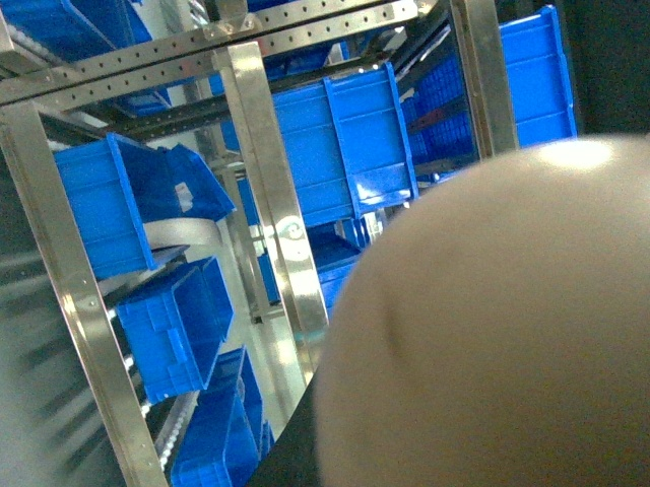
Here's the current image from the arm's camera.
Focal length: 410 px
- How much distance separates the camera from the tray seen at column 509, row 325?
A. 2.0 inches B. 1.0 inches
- A.
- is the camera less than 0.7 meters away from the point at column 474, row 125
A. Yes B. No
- B.
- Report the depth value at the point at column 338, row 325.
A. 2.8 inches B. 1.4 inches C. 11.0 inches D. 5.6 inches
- A.
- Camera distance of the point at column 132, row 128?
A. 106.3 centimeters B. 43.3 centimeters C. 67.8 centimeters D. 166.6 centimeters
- D.
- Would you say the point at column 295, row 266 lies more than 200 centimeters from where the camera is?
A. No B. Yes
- A.
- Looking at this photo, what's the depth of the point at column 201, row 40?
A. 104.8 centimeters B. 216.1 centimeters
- A.
